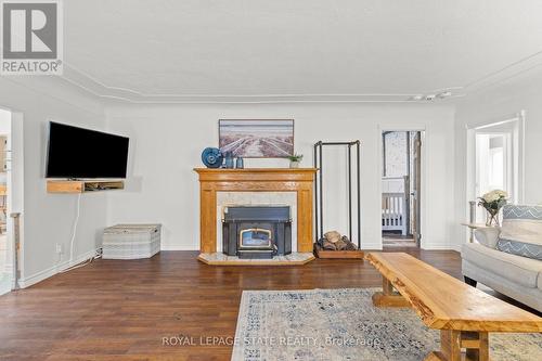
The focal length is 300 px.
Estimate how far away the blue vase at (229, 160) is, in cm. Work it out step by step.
Edges: (229, 151), (229, 168)
Actual size ≈ 25.5 cm
Apparent size = 168 − 151 = 17 px
Distance = focal length × actual size / apparent size = 300 × 25.5 / 17 = 450.0 cm
